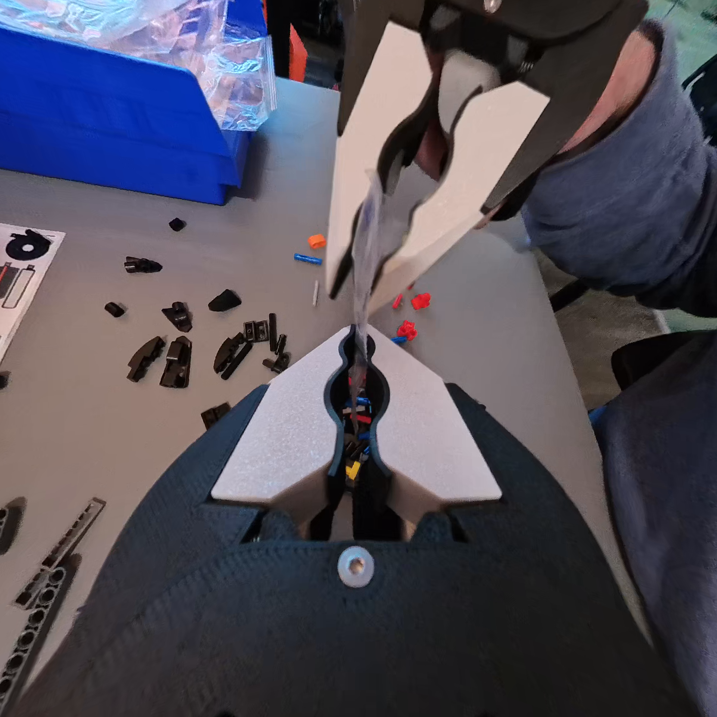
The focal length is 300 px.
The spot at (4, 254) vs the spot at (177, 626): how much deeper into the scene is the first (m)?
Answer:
0.168m
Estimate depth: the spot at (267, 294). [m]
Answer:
0.244m
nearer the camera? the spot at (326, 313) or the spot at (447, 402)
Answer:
the spot at (447, 402)
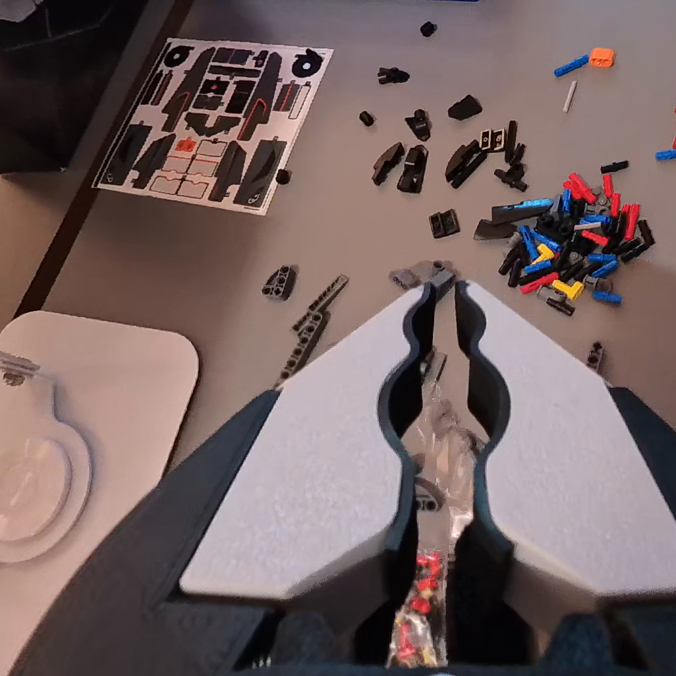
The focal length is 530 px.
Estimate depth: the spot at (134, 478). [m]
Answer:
0.355m
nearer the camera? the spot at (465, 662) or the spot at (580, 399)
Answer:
the spot at (580, 399)
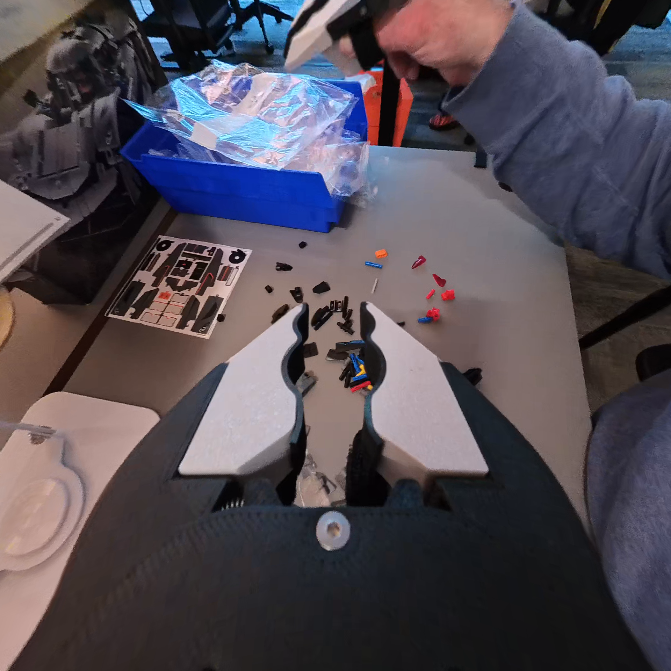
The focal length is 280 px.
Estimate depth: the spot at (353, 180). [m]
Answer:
0.370m
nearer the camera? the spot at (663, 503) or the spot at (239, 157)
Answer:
the spot at (663, 503)
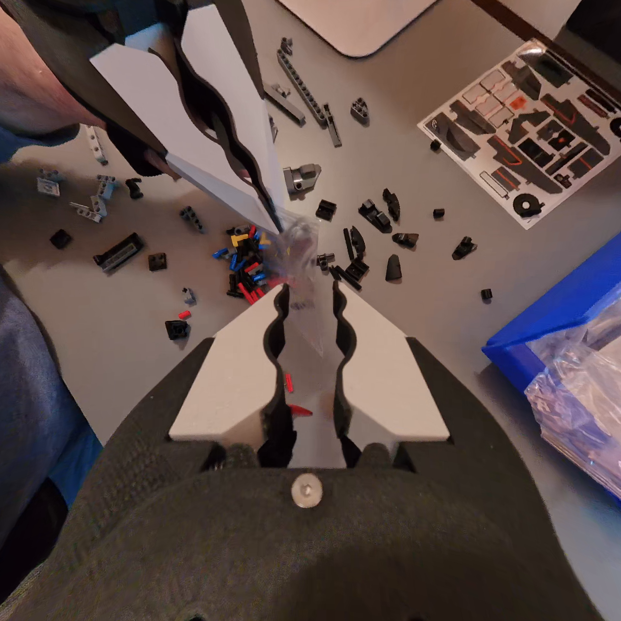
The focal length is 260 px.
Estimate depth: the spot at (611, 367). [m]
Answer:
0.169m
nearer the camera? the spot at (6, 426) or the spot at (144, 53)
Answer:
the spot at (144, 53)
